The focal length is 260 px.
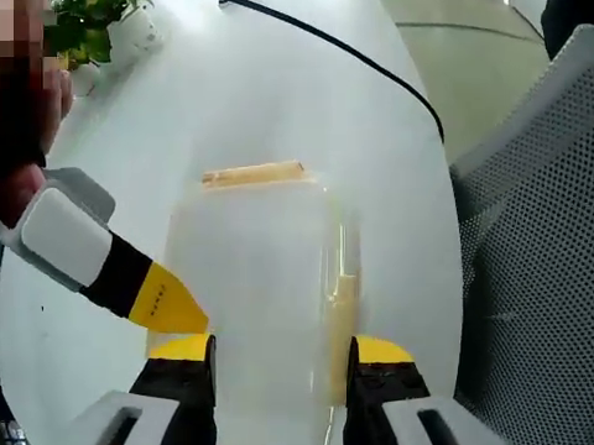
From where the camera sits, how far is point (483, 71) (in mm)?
1096

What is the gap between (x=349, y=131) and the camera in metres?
0.236

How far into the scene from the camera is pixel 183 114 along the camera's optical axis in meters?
0.323

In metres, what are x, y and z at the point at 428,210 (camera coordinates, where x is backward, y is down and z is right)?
(-0.192, -0.009, 0.106)

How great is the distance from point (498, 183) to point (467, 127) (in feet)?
3.950

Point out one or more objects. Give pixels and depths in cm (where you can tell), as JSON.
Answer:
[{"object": "grey mesh chair", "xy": [547, 257]}, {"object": "black cable", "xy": [323, 35]}, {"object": "potted plant", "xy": [89, 16]}, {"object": "yellow latch", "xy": [253, 173]}, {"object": "clear plastic food container", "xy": [261, 307]}, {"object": "white table", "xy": [261, 85], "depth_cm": 29.4}]

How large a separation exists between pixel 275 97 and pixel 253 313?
0.233 meters

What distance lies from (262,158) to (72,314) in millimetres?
376

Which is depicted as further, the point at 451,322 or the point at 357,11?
the point at 357,11

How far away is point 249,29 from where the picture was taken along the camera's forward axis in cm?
36.4

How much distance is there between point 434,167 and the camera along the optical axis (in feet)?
0.661

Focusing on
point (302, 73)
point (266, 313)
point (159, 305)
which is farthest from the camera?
point (302, 73)

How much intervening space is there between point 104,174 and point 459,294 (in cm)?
49.7

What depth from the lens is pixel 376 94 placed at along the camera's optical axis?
24.2 cm

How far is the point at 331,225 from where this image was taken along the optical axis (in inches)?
8.30

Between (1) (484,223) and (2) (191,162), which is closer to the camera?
(1) (484,223)

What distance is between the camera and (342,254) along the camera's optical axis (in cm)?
20.1

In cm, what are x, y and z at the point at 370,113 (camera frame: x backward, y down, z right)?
(-23.7, -10.8, 7.4)
